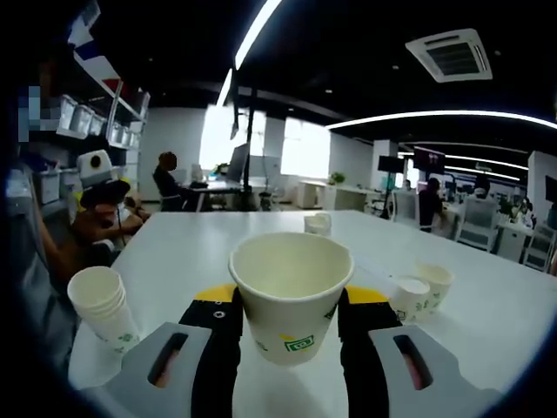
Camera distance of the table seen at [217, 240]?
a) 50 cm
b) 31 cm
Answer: a
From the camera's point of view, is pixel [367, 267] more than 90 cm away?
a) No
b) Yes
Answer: a
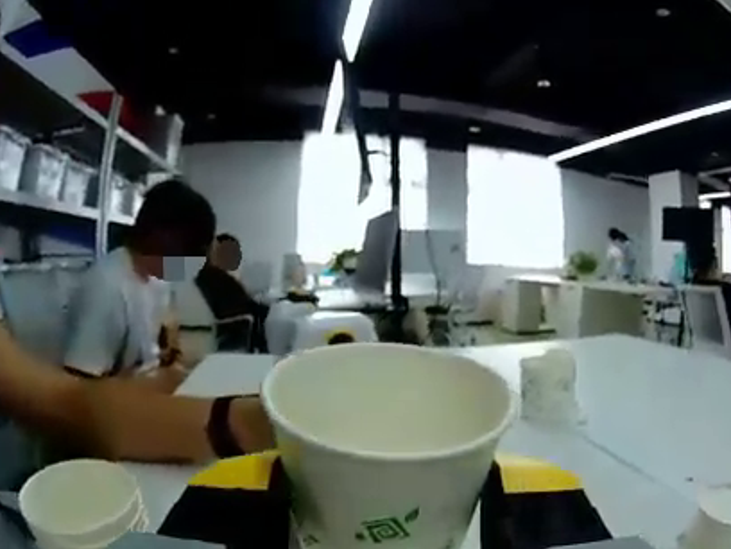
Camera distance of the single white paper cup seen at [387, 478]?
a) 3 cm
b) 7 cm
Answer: b
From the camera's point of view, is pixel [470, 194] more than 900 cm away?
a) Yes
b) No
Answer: b
